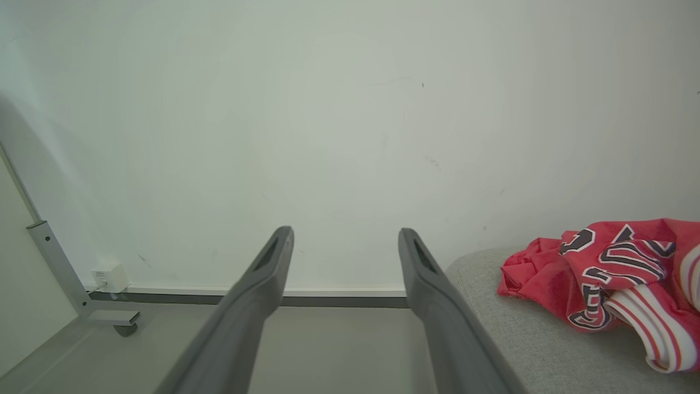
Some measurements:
Which is farther out, pixel [591, 149] or pixel [81, 132]?
pixel [81, 132]
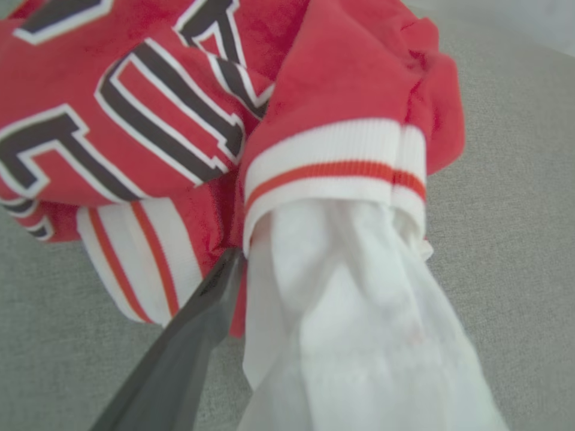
Which is farther out, pixel [24, 392] or pixel [498, 93]?
pixel [498, 93]
